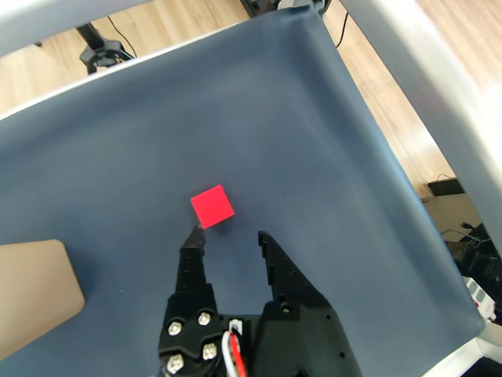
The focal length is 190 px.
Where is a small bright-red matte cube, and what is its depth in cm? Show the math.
Position in the image: (213, 208)
Edge pixels: (204, 191), (219, 222)
Apparent size = sqrt((219 - 204)**2 + (222 - 191)**2) = 34 px
Physical size ~ 2.9 cm
Distance = focal length * physical size / apparent size = 190 * 2.9 / 34 = 16.2 cm
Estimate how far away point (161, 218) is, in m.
0.188
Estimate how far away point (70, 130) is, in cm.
18.6
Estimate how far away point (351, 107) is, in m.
0.204
